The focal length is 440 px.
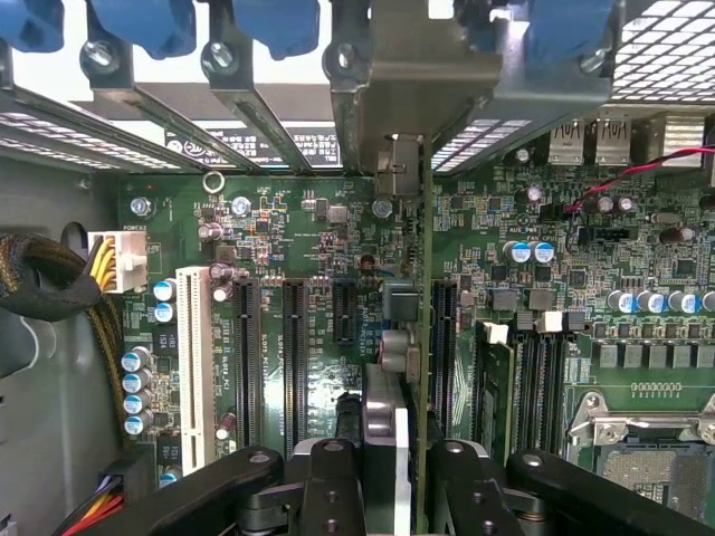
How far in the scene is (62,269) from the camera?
5.67 inches

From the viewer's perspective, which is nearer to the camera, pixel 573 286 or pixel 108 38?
pixel 108 38

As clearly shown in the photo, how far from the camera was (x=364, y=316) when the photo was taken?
0.19 metres

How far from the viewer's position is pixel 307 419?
0.19 meters

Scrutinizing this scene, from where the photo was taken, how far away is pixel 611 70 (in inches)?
2.89

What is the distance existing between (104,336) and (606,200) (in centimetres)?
20.8

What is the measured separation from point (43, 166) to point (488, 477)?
0.542 ft

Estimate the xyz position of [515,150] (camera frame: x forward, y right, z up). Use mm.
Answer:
(169, 61, 48)

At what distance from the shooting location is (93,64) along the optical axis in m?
0.07

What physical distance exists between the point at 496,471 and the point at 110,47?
0.374 feet

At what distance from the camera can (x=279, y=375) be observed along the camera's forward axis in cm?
18.7

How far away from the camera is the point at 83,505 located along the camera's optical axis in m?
0.16

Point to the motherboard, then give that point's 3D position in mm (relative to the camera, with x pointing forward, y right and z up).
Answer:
[335, 225], at (183, -9, 20)

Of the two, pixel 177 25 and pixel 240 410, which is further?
pixel 240 410

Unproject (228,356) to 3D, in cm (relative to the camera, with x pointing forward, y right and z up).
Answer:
(18.6, -5.4, -3.5)

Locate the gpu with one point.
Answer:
[401, 335]

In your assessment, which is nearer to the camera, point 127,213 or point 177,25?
point 177,25

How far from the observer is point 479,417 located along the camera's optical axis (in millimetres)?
185

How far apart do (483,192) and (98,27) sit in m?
0.15
